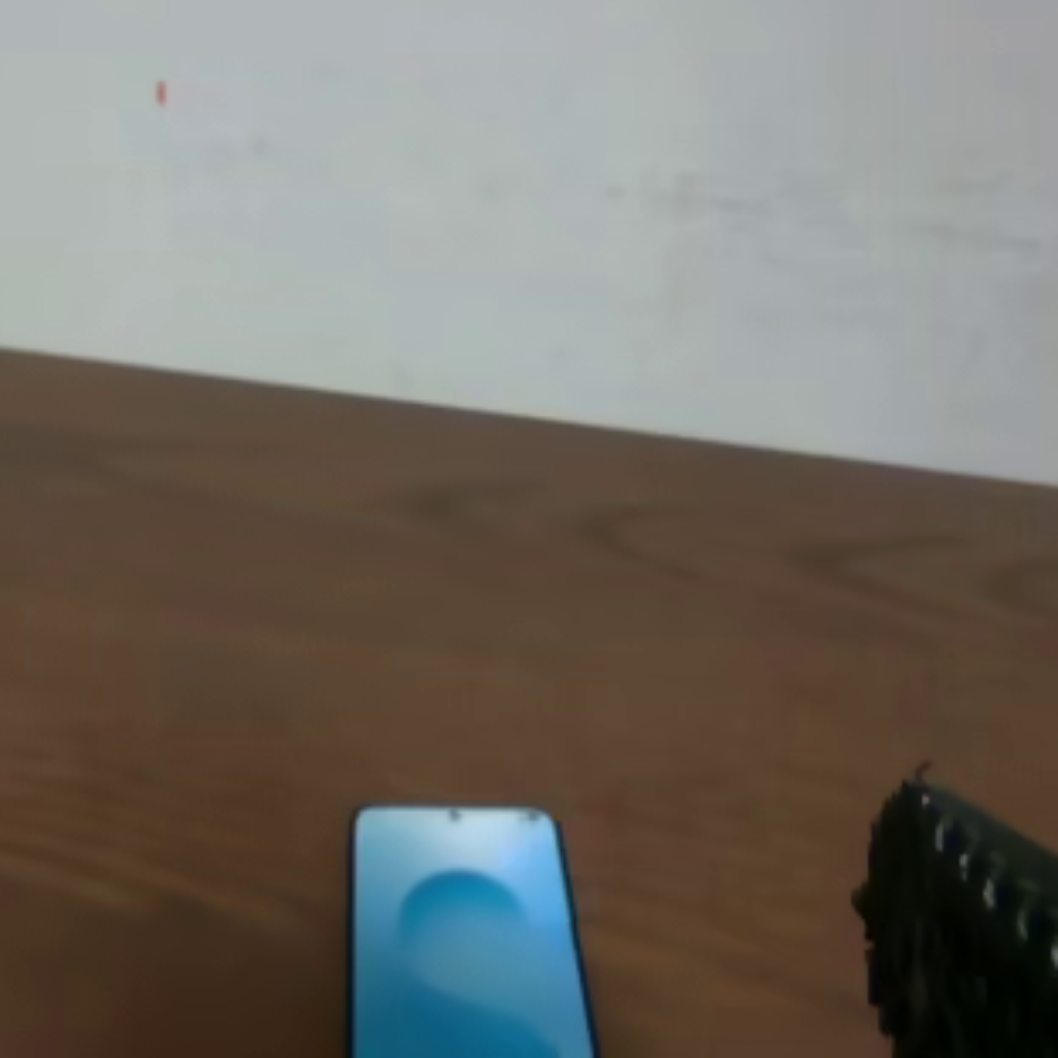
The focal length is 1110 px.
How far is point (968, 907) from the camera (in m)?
0.079
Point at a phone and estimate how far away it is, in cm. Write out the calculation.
Pixel: (469, 971)
Edge pixels: (350, 932), (574, 932)
Size in pixels = 574 - 350 = 224 px
Real size ≈ 7.4 cm
Depth = focal length · real size / size in pixels = 1110 · 7.4 / 224 = 36.7 cm
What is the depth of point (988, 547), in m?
0.576
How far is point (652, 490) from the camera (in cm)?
59.8
